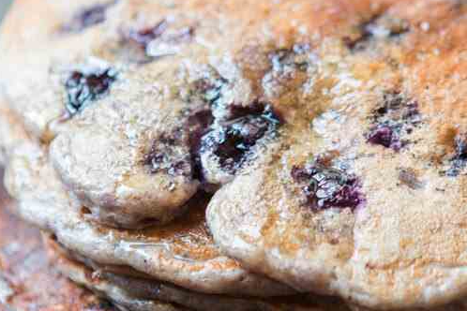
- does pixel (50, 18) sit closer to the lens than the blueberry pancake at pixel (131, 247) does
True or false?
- False.
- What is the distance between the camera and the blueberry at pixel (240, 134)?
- 22.5cm.
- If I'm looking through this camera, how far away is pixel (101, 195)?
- 21.9cm.
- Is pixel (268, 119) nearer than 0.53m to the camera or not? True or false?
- True.
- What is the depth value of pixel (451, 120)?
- 22.3cm.
